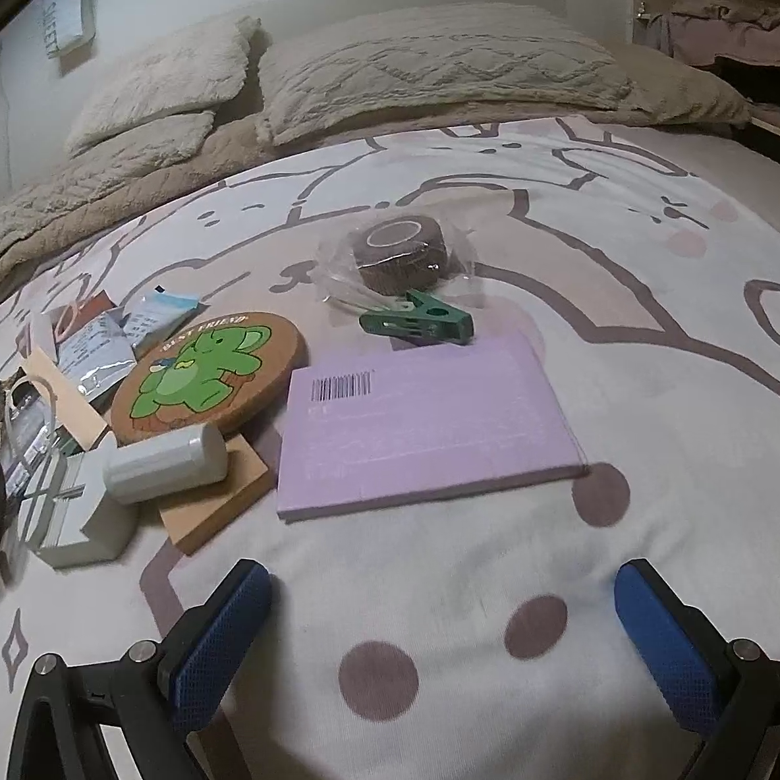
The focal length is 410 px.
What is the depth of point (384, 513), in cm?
11.6
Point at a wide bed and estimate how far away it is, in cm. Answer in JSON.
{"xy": [672, 403], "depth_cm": 13.4}
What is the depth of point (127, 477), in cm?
10.5
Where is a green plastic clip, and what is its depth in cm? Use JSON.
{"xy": [421, 324], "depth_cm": 15.9}
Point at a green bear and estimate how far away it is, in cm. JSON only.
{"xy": [211, 373], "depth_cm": 15.0}
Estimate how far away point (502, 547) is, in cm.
10.7
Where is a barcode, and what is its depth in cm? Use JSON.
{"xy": [341, 386], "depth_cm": 14.1}
